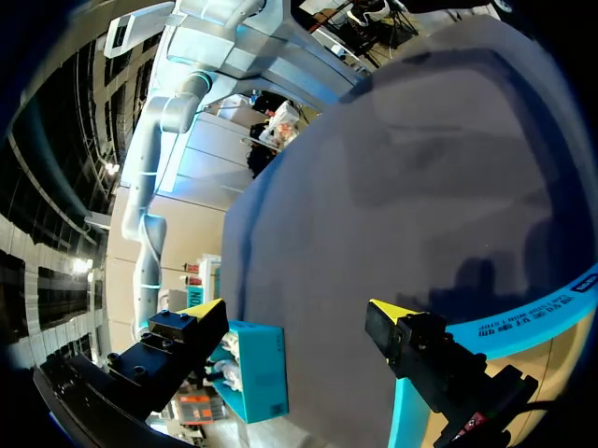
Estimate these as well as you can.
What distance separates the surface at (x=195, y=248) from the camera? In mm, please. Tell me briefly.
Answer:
Roughly 2127 mm.
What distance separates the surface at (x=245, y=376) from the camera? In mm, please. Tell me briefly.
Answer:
Roughly 390 mm.
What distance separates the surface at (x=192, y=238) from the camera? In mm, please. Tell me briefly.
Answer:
Roughly 2111 mm.
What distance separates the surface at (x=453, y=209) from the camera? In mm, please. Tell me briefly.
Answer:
Roughly 237 mm.
